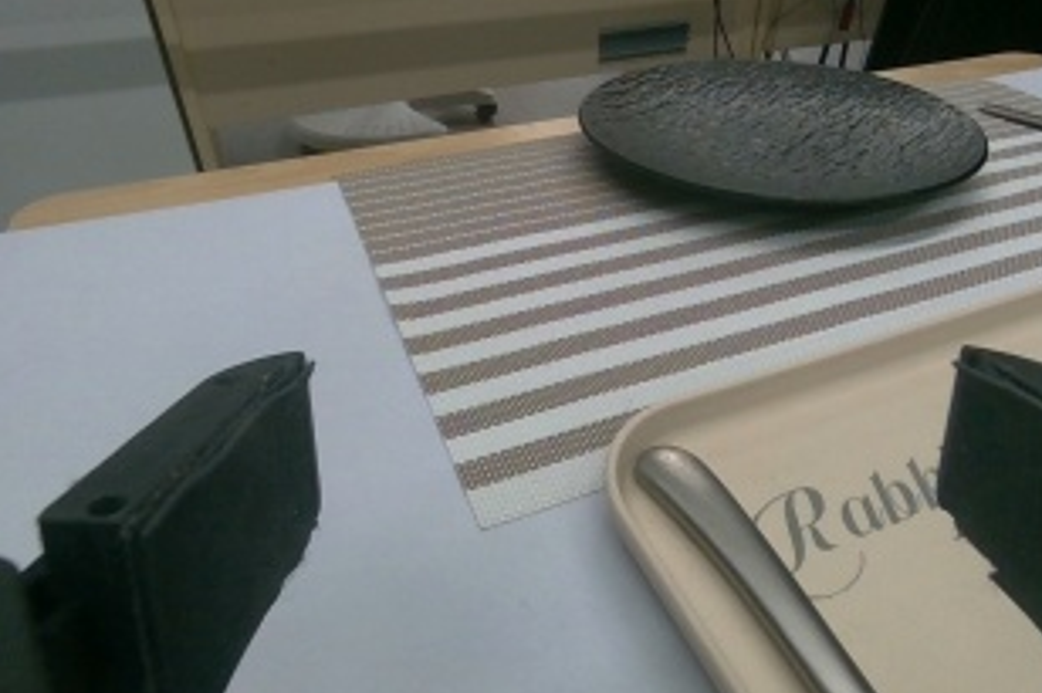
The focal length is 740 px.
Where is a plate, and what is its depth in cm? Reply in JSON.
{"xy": [793, 133], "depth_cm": 40.9}
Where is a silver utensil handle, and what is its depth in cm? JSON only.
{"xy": [678, 481], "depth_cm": 19.8}
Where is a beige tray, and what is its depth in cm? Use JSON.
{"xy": [823, 434], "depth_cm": 22.2}
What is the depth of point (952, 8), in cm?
132.6
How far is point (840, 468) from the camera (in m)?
0.210
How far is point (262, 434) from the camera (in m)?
0.081
